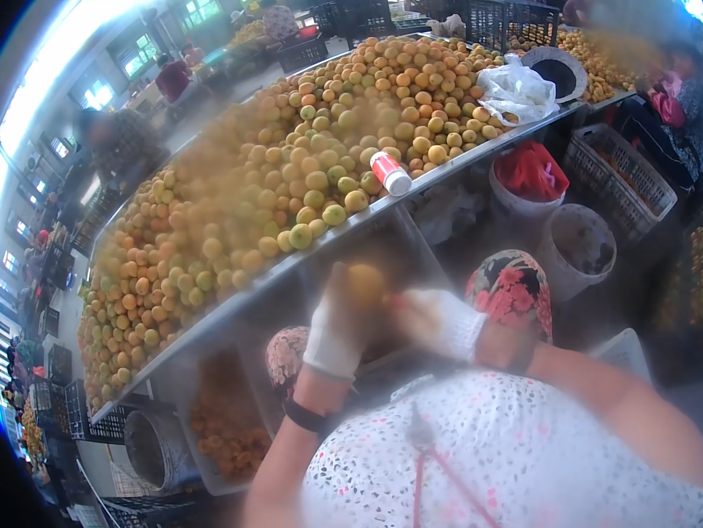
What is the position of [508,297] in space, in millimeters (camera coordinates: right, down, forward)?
(239, 51, 364)

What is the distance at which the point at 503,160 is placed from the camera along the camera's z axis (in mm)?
764

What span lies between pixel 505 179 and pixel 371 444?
88.7cm

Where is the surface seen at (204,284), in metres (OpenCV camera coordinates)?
(-0.348, 0.046, 0.569)

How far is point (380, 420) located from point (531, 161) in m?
0.826

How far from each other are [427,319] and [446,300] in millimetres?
33

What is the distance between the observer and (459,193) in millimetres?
906

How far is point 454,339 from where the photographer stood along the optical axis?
0.256 meters

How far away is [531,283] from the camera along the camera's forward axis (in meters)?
0.350

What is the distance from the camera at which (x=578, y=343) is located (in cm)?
62.7

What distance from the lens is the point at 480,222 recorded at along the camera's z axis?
92.9 cm

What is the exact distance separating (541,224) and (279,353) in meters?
0.819

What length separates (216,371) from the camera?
0.818 meters

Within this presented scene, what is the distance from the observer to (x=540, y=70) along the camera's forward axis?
525 millimetres

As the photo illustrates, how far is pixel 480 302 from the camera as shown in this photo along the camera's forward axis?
15.84 inches

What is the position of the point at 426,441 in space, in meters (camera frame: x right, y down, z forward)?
(0.061, 0.155, 0.193)
